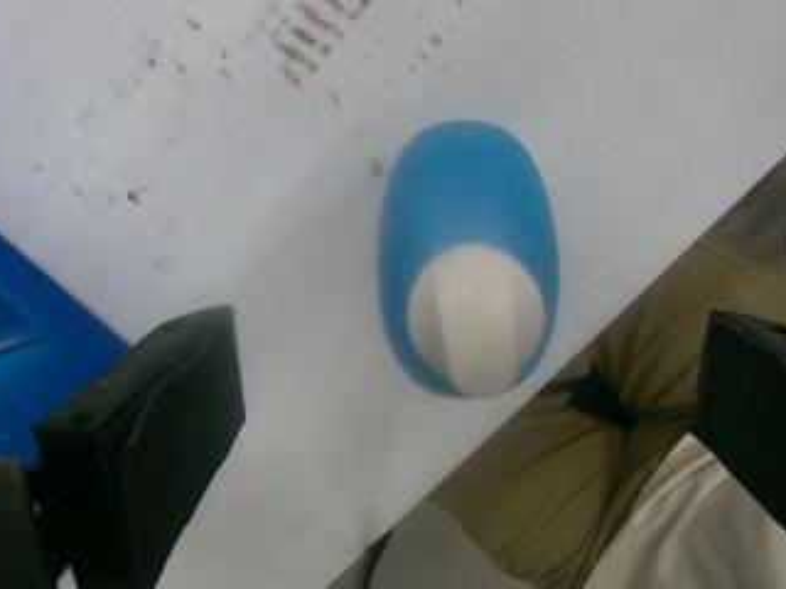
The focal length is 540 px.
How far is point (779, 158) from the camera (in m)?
0.30
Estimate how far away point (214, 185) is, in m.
0.31
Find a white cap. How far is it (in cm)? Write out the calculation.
Position in the image: (475, 298)
Endpoints: (433, 369), (520, 265)
Span in the image = √((520 - 433)² + (369 - 265)²) = 136 px
True span ≈ 3.2 cm
Depth = focal length · true span / span in the image = 540 · 3.2 / 136 = 12.7 cm
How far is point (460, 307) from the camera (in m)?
0.12
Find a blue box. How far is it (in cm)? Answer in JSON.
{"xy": [1, 347], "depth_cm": 25.9}
